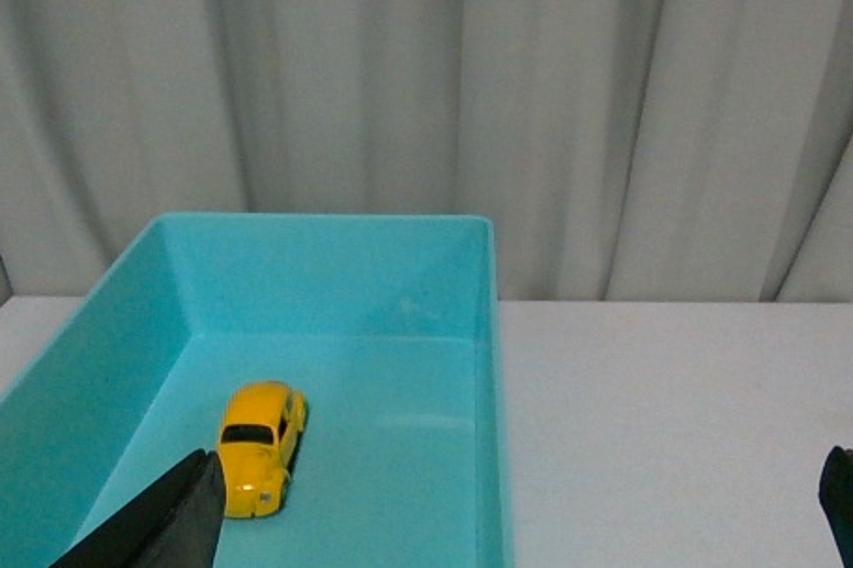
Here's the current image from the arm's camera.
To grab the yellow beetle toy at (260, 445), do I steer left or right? left
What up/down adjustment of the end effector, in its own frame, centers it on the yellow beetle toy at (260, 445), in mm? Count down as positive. 200
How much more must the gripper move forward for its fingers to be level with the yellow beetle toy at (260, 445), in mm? 232
